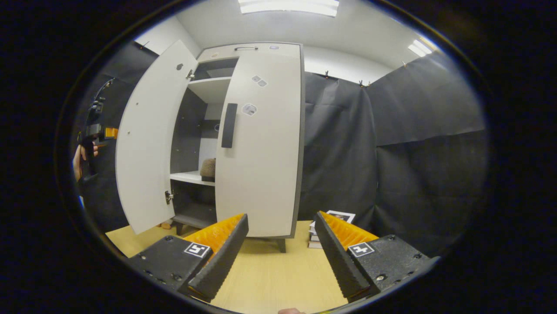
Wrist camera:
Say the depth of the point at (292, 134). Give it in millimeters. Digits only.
438

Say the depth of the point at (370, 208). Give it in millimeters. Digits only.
964

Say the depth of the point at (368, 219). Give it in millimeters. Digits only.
963

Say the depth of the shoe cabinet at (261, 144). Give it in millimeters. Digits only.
422

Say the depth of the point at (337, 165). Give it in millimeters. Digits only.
992

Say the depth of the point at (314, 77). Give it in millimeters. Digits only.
991

